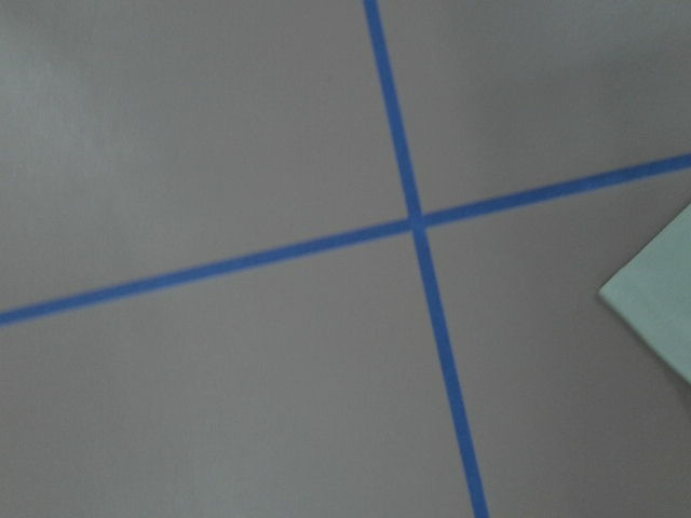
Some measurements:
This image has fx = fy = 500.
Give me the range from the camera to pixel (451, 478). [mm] approximately 344 millimetres
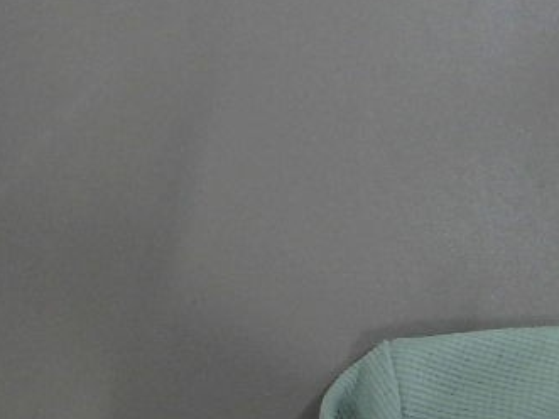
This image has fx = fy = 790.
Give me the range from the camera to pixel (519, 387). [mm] approximately 260 millimetres
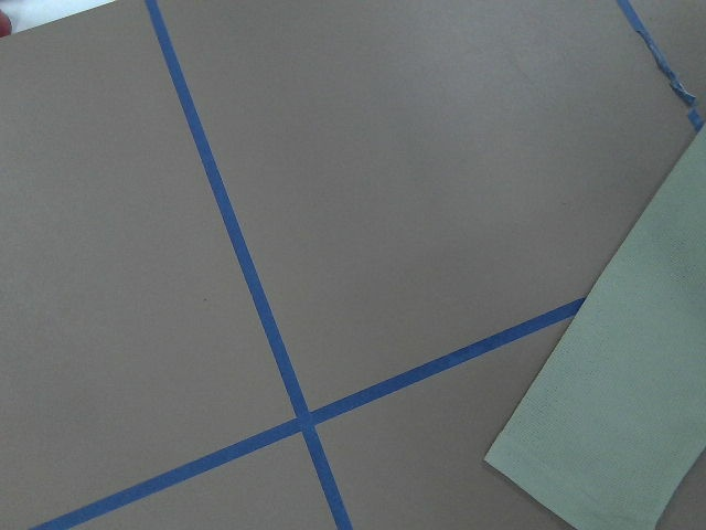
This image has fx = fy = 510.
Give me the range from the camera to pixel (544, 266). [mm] approximately 405 millimetres
